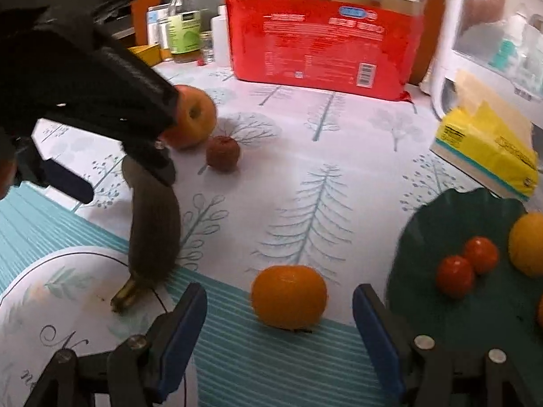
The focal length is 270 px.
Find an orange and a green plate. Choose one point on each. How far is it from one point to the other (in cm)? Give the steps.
Orange: pixel (289, 296), depth: about 12.6 cm
Green plate: pixel (496, 317), depth: about 13.7 cm
Difference in the image plane: about 15.3 cm
Depth difference = 13.7 - 12.6 = 1.1 cm
Straight-line distance = sqrt(difference in the image plane^2 + depth difference^2) = sqrt(15.3^2 + 1.1^2) = 15.3 cm
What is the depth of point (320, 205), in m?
0.216
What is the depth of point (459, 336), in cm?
13.2
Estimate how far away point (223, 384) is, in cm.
12.4
